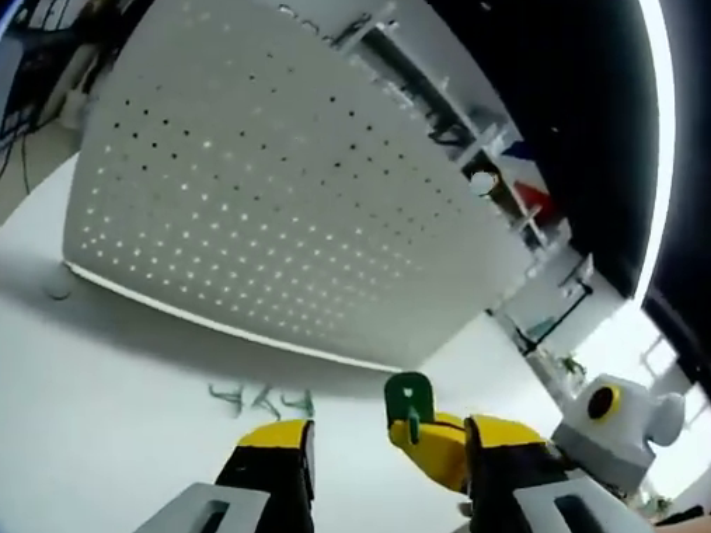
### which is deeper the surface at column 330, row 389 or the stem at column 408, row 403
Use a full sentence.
Of the surface at column 330, row 389 and the stem at column 408, row 403, the more remote from the camera is the surface at column 330, row 389.

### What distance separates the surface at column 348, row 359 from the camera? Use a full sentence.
Along the camera's viewing axis, the surface at column 348, row 359 is 55.3 centimeters out.

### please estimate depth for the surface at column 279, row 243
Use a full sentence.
The estimated depth of the surface at column 279, row 243 from the camera is 34.8 centimeters.

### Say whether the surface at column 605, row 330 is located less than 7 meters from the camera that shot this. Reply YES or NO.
YES

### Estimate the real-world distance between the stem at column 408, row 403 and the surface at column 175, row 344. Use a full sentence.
Taking depth into account, the stem at column 408, row 403 and the surface at column 175, row 344 are 32.6 centimeters apart.

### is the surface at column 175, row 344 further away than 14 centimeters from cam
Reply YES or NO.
YES

